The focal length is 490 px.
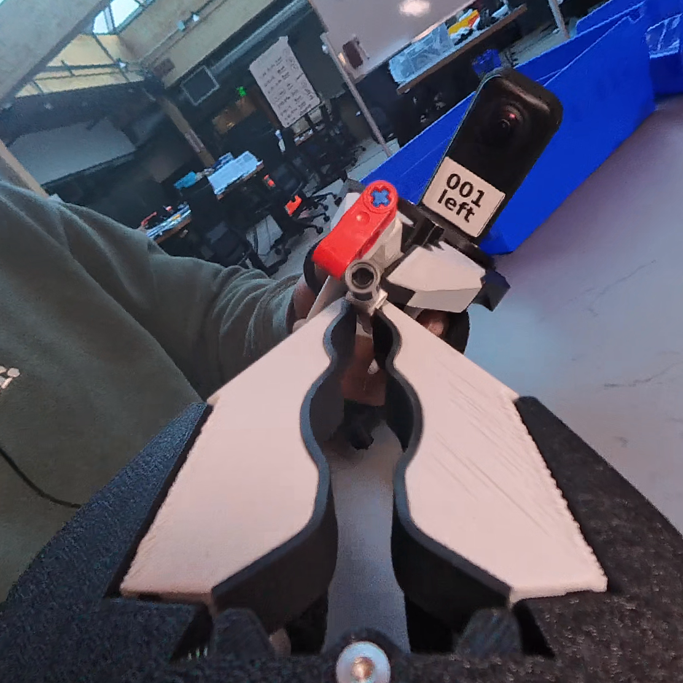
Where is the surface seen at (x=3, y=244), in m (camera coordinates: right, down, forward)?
(-0.218, -0.063, 0.338)

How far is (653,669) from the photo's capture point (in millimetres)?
53

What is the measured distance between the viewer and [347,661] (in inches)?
2.06

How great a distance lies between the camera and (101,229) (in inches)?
16.88

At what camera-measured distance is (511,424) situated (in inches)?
3.47

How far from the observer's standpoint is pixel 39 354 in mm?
300

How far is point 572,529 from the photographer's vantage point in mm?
69

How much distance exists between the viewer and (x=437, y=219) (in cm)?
28.9

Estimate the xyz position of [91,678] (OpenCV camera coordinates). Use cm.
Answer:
(-2.7, 3.7, 5.5)

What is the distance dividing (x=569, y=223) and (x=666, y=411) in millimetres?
249

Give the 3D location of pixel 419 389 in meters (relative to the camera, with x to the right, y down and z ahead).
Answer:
(0.016, 0.010, 0.098)

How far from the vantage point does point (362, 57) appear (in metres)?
2.33

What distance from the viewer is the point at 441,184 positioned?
0.28 metres
